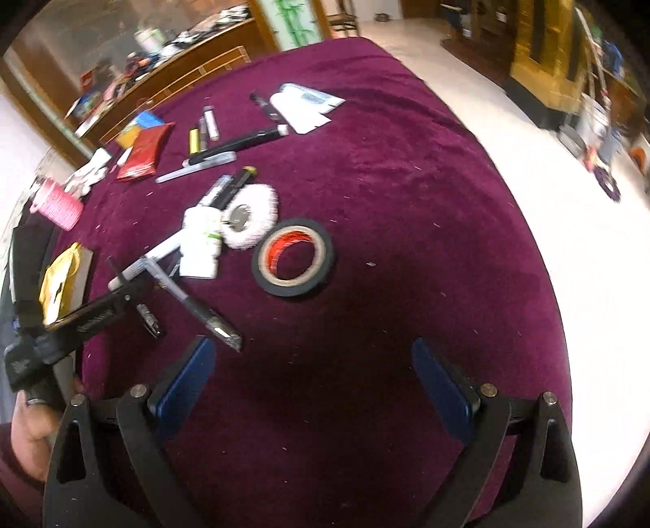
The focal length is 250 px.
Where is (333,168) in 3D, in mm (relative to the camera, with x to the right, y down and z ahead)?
(20, -93, 223)

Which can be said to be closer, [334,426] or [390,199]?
[334,426]

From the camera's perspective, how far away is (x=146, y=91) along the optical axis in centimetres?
76.0

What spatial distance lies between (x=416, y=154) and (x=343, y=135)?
8.3cm

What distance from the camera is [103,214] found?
348 millimetres

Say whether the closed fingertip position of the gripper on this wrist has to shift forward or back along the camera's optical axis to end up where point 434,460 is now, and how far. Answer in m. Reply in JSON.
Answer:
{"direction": "back", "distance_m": 0.022}

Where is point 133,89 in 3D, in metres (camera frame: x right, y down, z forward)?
(-0.847, -0.839, 0.719)

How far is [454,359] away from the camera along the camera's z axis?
13.1 centimetres

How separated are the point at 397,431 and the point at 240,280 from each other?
0.529 ft

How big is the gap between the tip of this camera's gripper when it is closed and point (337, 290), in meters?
0.051

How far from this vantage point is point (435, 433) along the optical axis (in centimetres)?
11.6

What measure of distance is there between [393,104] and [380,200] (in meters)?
0.145

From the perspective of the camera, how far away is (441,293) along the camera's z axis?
0.495 ft

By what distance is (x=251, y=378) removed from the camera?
0.534ft

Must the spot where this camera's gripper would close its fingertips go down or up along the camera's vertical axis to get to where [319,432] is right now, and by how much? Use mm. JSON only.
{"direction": "down", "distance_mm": 70}

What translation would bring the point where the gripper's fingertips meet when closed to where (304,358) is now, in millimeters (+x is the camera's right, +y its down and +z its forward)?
(-7, 24, 31)

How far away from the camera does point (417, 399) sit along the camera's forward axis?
12.9cm

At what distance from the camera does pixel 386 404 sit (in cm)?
13.3

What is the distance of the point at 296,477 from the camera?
12.4 centimetres

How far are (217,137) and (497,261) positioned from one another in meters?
0.363

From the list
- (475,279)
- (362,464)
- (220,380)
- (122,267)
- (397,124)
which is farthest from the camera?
(122,267)

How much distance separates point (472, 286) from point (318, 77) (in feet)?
1.235

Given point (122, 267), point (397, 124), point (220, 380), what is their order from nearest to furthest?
point (220, 380)
point (397, 124)
point (122, 267)

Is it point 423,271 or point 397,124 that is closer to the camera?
point 423,271

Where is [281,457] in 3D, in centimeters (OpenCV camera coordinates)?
(-2.1, 12.9, 13.3)

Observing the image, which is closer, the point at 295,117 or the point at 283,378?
the point at 283,378

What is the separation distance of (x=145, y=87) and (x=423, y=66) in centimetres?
199.3
